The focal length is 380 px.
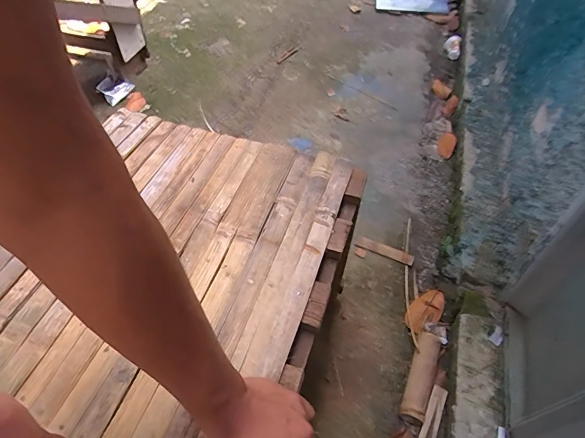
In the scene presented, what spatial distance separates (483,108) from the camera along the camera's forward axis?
1243 mm

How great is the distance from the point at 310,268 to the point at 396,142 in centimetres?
95.2

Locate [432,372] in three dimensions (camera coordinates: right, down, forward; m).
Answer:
(0.295, 0.325, 0.805)

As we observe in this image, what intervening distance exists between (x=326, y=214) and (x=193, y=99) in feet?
3.627

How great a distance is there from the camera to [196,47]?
1.712 m

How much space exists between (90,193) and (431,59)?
1798mm

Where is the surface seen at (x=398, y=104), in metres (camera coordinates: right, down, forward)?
(0.403, -0.434, 1.448)

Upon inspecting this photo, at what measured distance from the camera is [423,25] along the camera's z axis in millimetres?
1788

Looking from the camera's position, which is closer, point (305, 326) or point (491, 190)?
point (305, 326)

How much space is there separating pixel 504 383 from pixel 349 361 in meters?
0.301

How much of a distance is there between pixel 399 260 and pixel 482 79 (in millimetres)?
805

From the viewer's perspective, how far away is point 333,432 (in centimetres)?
75.7

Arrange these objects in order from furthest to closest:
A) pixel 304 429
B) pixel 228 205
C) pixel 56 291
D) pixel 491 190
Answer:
1. pixel 491 190
2. pixel 228 205
3. pixel 304 429
4. pixel 56 291

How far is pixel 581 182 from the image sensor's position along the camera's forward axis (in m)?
0.617

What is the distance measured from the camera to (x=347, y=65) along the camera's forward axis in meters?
1.630

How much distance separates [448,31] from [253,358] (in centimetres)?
187.8

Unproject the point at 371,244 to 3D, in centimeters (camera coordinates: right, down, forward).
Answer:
(21.4, 7.0, 103.7)

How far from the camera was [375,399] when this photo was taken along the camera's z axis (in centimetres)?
79.3

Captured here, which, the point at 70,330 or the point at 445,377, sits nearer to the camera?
the point at 70,330

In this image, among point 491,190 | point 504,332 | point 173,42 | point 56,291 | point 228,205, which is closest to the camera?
point 56,291

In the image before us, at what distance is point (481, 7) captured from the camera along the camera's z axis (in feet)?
5.488

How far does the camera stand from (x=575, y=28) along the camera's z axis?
796 mm

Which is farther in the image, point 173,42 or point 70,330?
point 173,42
